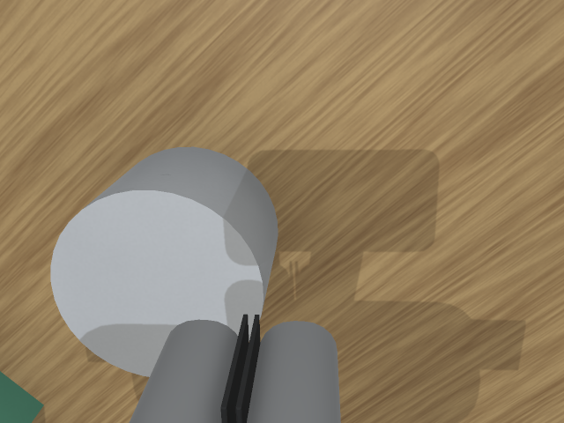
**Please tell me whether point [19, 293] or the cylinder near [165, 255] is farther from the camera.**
point [19, 293]

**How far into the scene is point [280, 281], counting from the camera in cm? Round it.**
approximately 17 cm

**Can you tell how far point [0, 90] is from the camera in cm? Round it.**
approximately 16 cm

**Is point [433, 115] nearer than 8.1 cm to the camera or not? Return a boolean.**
false

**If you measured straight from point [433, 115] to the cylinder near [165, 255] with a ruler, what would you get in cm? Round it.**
approximately 8 cm

